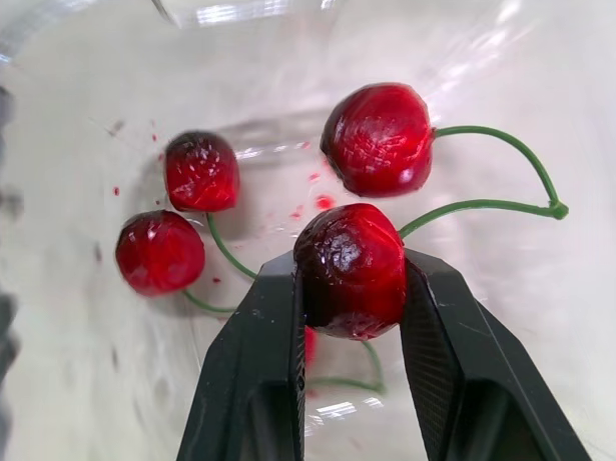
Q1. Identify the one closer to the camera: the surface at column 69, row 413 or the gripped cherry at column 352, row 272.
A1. The gripped cherry at column 352, row 272.

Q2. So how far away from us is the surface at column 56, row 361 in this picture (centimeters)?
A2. 15.5 cm.

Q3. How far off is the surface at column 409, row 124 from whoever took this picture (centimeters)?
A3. 9.0 cm.

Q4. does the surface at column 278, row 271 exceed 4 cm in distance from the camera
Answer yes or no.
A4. Yes.

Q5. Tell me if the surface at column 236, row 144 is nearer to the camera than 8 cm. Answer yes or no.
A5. No.

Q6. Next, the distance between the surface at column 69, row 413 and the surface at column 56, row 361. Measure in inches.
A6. 0.8 in.

